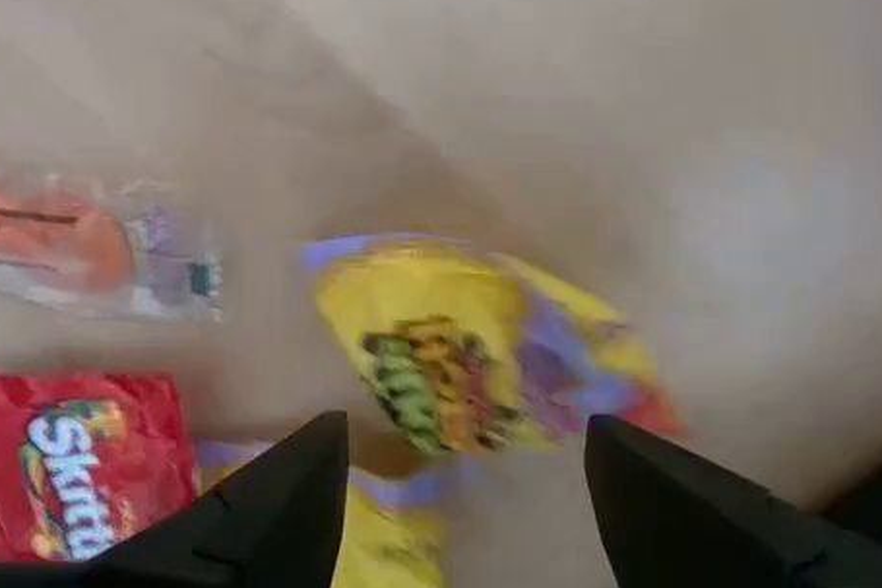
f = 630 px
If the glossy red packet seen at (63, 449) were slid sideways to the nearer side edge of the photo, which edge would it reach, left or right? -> Left.
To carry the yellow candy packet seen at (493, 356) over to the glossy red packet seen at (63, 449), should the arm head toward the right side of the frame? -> No.
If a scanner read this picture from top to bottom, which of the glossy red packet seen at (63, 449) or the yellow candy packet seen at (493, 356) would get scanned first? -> The yellow candy packet.
